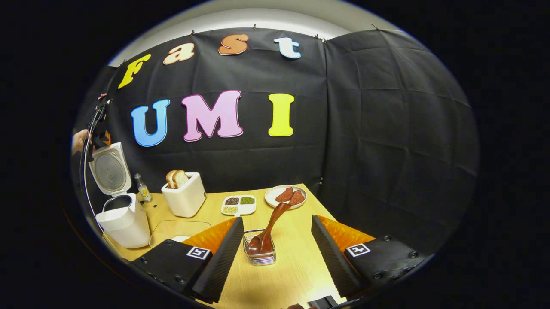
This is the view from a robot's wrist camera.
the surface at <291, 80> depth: 0.759 m.
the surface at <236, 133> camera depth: 0.744 m.
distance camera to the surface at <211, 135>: 0.700 m.
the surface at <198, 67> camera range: 0.538 m.
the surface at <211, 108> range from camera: 0.658 m.
